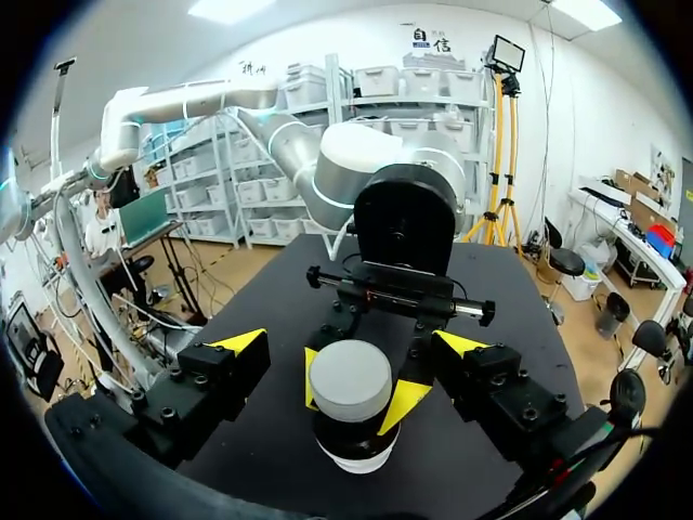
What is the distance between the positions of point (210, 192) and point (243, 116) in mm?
2340

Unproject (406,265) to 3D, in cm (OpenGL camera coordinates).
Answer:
(4.1, -0.8, -16.5)

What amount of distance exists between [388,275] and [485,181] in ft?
6.108

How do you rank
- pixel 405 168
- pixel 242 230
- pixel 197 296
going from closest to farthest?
1. pixel 405 168
2. pixel 197 296
3. pixel 242 230

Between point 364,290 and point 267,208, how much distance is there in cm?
226.8

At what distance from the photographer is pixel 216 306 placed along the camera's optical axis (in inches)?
58.66

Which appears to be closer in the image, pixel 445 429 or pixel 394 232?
pixel 394 232

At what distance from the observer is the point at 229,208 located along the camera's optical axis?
89.32 inches

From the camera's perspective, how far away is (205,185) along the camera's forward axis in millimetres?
2410

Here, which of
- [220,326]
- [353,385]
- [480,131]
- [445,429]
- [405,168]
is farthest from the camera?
[480,131]

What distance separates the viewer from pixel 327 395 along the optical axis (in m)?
0.087

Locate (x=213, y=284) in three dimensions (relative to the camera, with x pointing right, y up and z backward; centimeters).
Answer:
(-121.8, -25.6, -175.1)

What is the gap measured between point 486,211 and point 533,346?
1556 mm

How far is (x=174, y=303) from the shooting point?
1.492m

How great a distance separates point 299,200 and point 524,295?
1.857 metres

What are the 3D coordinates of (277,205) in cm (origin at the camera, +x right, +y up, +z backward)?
(-68.9, 46.9, -202.6)

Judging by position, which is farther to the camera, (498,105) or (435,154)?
(498,105)

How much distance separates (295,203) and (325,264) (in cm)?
154.0

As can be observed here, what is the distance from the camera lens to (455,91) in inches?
47.02

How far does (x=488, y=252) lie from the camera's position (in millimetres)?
561

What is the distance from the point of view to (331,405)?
86 millimetres

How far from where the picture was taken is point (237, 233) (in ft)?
7.893

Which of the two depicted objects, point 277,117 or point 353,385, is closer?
point 353,385
